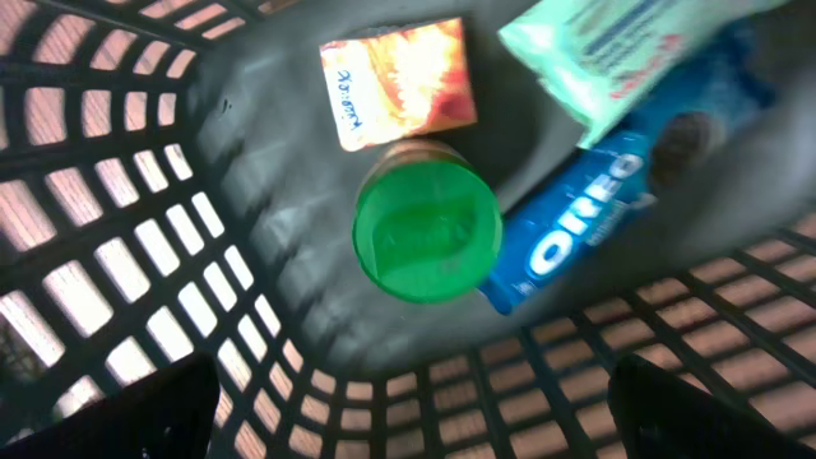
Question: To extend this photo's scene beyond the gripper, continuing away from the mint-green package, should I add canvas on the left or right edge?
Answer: left

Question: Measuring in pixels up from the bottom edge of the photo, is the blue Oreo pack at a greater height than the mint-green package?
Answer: no

